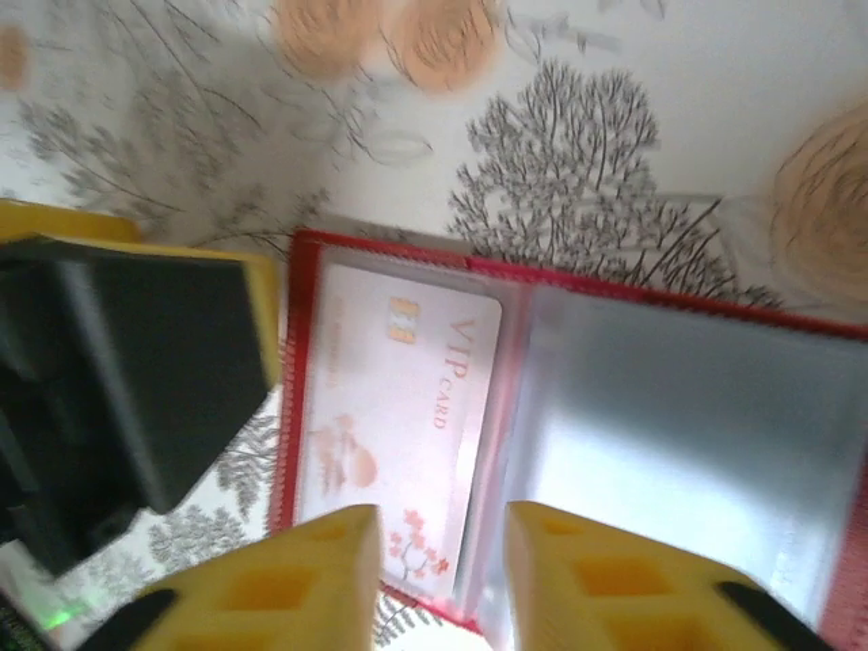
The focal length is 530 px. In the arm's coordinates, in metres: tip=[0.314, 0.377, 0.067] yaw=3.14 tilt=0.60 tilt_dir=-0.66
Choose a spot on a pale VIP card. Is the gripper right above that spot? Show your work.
Pale VIP card: pixel (400, 407)
Where the gripper would land: (535, 447)
Offset right in the picture ≈ -0.037 m
Offset up in the picture ≈ 0.008 m
Picture right, in the arm's axes = (cos(yaw), sin(yaw)) = (cos(3.14), sin(3.14)) = (-1.000, 0.002)
Picture up, in the arm's axes = (-sin(yaw), cos(yaw)) = (-0.002, -1.000)
Move = offset right * picture right + offset up * picture up = -0.037 * (-1.000, 0.002) + 0.008 * (-0.002, -1.000) = (0.037, -0.008) m
New position = tip + move = (0.314, 0.377) + (0.037, -0.008) = (0.351, 0.369) m
Length of the move = sqrt(0.037^2 + (-0.008)^2) = 0.038 m
Lined up (within 0.02 m)? 0.038 >= 0.02, so no
